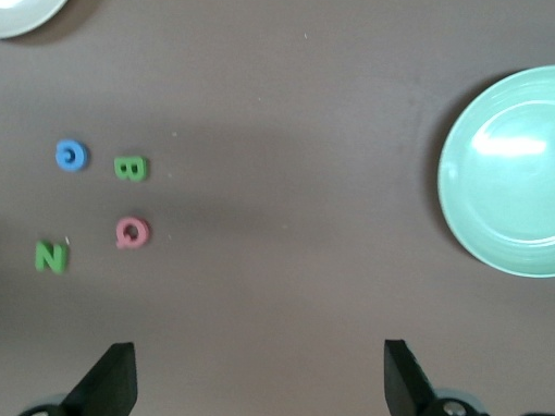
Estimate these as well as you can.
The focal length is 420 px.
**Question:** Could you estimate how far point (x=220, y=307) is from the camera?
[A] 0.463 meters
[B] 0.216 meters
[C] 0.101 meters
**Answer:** A

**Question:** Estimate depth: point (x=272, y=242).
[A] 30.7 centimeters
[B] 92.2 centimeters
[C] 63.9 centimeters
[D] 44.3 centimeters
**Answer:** D

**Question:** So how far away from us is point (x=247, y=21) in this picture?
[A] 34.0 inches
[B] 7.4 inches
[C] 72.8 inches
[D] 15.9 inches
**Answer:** D

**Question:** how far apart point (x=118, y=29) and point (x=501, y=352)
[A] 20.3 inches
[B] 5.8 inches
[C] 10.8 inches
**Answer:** A

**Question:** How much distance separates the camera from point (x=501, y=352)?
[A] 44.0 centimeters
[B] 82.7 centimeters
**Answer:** A

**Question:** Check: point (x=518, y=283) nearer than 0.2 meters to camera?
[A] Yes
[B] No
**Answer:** B

